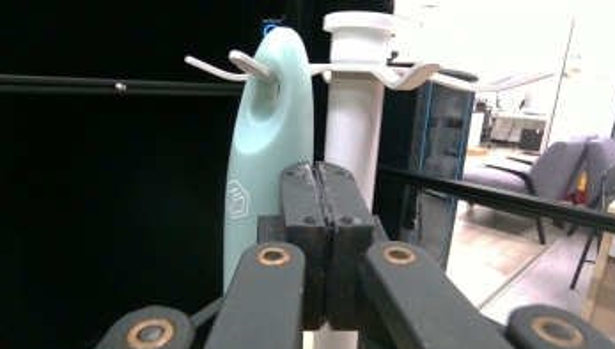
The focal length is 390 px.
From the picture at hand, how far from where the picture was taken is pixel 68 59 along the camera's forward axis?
91.0 centimetres

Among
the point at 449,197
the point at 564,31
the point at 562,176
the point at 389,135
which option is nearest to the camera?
the point at 389,135

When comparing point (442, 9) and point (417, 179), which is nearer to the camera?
point (417, 179)

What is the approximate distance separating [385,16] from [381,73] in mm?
17

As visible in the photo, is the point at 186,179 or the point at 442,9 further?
the point at 442,9

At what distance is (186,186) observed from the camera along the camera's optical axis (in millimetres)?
1224

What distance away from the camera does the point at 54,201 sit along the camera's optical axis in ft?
3.174

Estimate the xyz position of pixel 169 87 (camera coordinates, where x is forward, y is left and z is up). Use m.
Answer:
(1.076, 0.392, 0.245)

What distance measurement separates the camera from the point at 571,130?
4417 mm

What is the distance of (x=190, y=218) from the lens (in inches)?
49.47

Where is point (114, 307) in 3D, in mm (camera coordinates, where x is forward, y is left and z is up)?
(1139, 593, -408)

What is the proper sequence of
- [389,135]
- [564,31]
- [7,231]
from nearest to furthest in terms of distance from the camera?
[7,231] → [389,135] → [564,31]

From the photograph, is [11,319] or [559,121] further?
[559,121]

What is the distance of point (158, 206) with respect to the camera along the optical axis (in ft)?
3.839

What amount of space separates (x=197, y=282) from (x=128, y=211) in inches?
14.72

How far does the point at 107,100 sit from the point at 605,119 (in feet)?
15.951

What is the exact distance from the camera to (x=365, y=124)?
133mm

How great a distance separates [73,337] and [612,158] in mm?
3431

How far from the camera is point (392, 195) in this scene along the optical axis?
151.0 centimetres

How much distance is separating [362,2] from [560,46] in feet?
13.459

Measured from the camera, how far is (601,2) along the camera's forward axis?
4108mm

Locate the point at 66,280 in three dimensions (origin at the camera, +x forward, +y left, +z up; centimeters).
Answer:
(102.8, 67.1, -29.6)

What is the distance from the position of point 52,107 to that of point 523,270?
8.665ft
